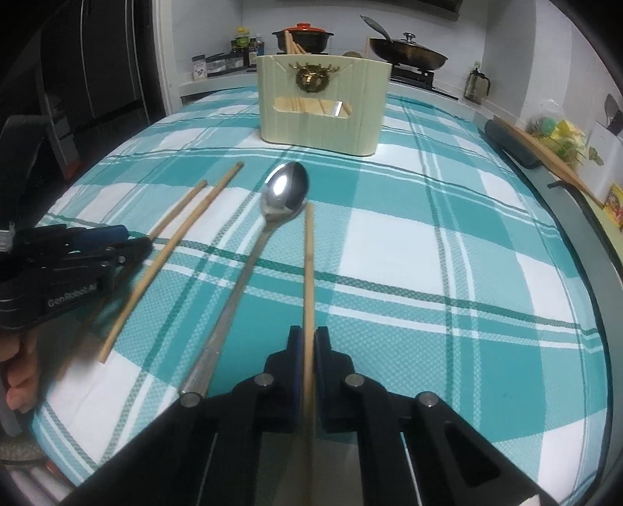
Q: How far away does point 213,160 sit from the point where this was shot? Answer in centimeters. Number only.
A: 25.8
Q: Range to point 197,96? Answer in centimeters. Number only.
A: 63.9
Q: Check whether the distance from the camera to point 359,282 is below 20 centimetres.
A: yep
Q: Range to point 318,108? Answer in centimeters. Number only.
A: 23.0
